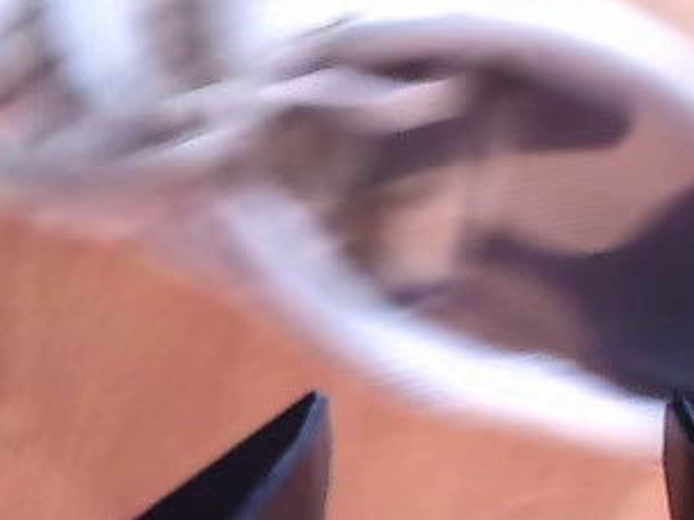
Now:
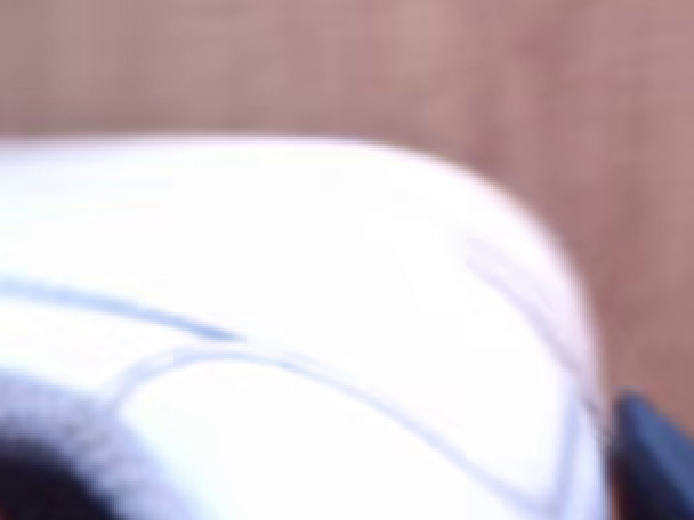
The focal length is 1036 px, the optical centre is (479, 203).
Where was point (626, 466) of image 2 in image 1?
on the gripper
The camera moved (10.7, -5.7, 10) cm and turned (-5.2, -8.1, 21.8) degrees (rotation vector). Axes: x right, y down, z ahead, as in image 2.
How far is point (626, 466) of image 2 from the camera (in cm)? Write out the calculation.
Match in image 1: it moves with the camera, so can't triangulate
Depth by eye ≈ 11.6 cm
